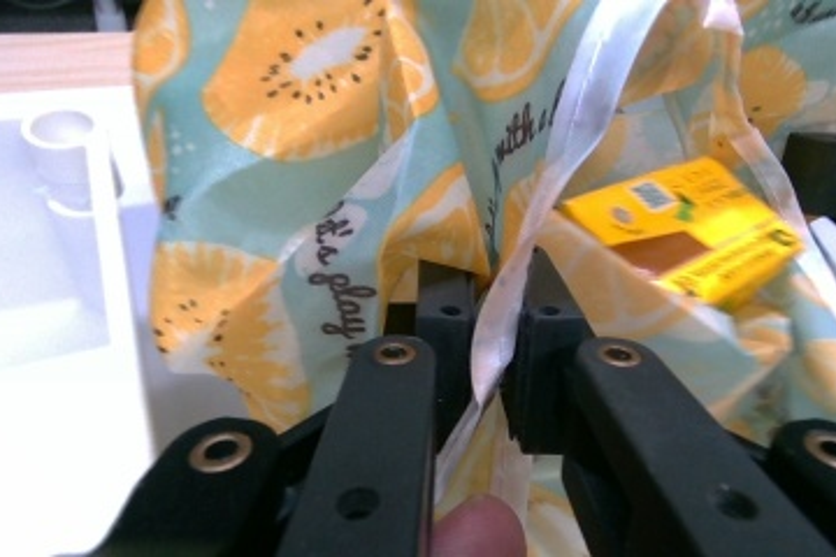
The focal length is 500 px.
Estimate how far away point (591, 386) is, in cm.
6.9
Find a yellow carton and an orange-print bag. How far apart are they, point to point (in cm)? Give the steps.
Yellow carton: pixel (681, 219), depth ≈ 11.6 cm
Orange-print bag: pixel (365, 96), depth ≈ 10.3 cm
Difference across the image ≈ 7.5 cm
Depth difference = 11.6 - 10.3 = 1.3 cm
Total distance = √(difference across the image² + depth difference²) = √(7.5² + 1.3²) = 7.6 cm
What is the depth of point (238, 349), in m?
0.102
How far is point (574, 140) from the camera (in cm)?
8.1
